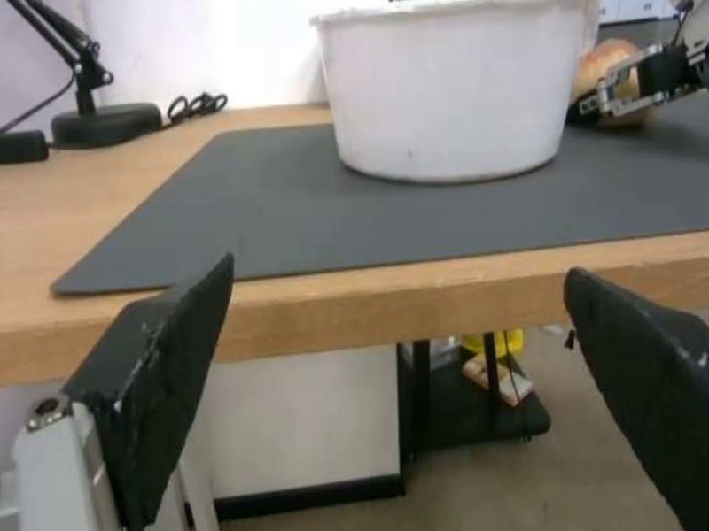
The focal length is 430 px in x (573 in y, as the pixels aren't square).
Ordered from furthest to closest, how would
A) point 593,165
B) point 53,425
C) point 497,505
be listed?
point 497,505 > point 593,165 > point 53,425

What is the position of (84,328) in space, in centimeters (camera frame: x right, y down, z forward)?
(-13.8, 2.5, 22.0)

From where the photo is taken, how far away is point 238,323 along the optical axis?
22.4 centimetres

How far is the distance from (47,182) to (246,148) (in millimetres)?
198

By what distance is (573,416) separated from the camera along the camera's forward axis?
50.22 inches

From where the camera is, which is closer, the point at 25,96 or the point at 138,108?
the point at 138,108

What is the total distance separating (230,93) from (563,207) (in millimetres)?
673

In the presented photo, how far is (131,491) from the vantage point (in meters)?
0.080

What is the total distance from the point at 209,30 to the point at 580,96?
2.033 ft

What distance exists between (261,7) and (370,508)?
898mm

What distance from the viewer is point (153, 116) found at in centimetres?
65.0

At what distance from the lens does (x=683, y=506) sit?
83 mm

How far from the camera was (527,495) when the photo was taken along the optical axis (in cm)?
107.5

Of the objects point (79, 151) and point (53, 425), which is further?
point (79, 151)

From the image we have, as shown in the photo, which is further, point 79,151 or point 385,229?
point 79,151

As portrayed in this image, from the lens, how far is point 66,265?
26.6cm

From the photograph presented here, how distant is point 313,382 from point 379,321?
81.7cm

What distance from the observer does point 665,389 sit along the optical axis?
3.44 inches

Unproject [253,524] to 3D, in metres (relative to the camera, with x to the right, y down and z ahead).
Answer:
(-0.256, 0.498, 1.078)

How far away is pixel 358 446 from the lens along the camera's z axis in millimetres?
1069

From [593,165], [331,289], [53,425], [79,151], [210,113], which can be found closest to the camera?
[53,425]

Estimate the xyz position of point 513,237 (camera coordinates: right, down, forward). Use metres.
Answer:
(0.094, -0.012, 0.251)

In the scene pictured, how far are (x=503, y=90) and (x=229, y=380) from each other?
33.81 inches
